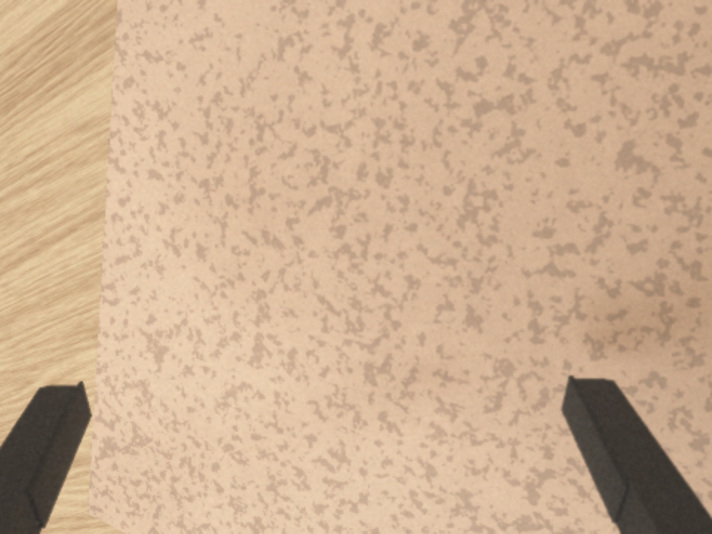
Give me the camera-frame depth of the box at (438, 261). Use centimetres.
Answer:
Maybe 13.1 centimetres.
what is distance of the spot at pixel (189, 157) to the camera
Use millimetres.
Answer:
Around 147 millimetres.
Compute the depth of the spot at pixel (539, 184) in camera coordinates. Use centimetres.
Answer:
About 12.1 centimetres.
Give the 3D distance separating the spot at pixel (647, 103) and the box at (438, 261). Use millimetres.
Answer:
approx 46 millimetres
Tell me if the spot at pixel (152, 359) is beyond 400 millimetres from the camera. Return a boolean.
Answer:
False
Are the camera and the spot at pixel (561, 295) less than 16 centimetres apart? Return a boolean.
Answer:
True
